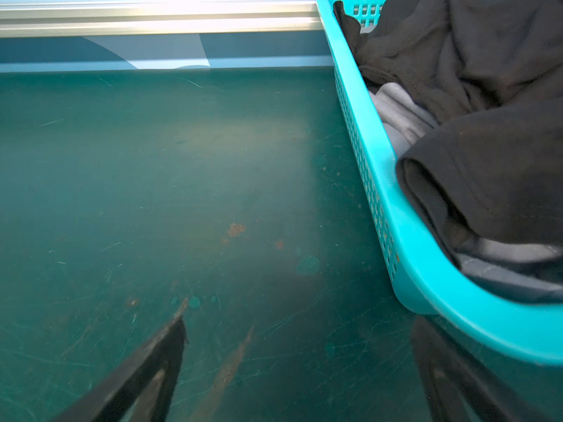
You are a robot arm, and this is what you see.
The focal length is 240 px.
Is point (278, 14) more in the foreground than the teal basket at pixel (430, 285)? No.
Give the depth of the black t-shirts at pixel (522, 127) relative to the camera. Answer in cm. It's about 9.9 cm away.
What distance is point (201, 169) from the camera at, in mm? The depth is 255 mm.
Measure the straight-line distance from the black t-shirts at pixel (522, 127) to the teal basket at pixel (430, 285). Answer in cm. Roughly 8.5 cm in a straight line.
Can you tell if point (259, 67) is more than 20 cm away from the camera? Yes.
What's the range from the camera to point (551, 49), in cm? Its depth is about 12.9 cm.
